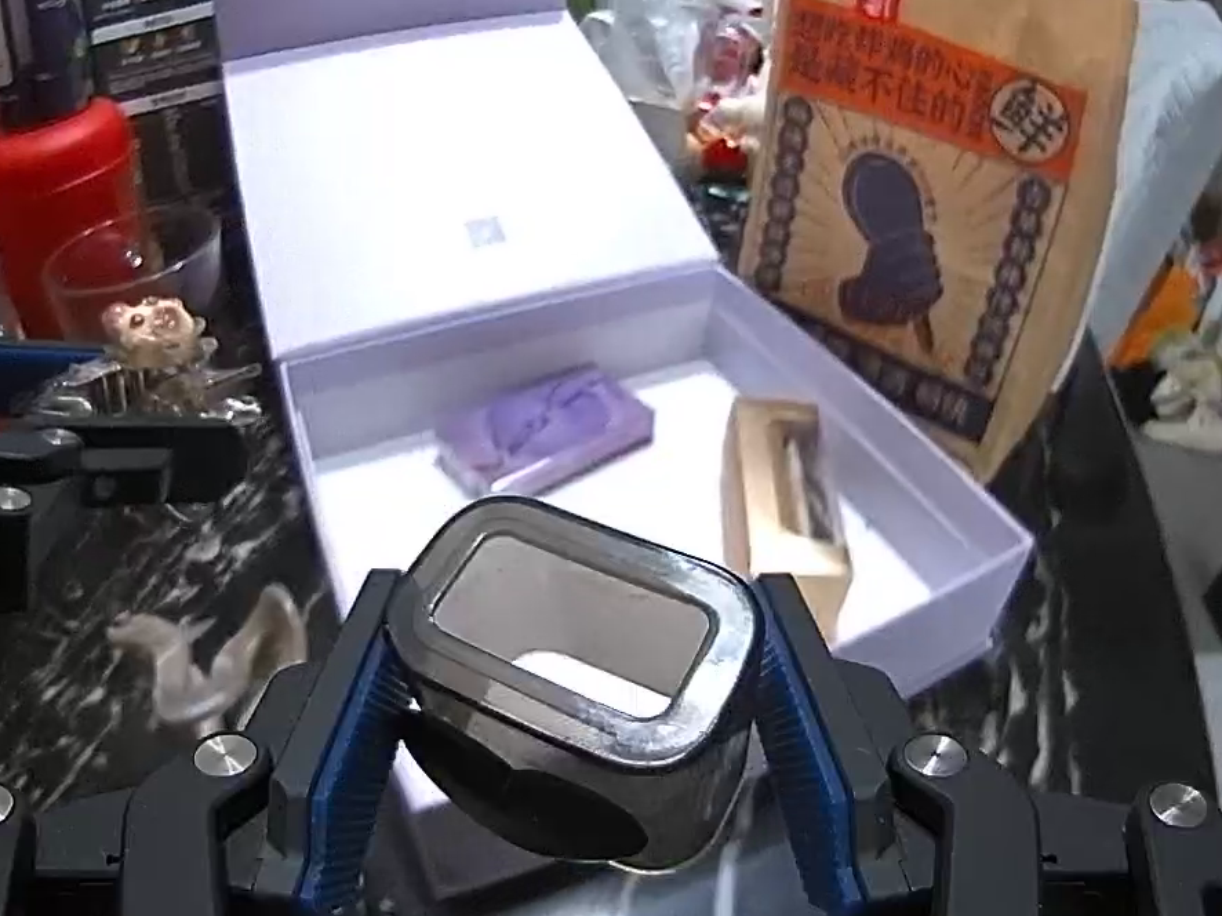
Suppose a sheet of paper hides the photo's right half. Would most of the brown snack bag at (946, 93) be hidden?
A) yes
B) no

A

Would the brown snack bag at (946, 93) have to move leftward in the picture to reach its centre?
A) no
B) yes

B

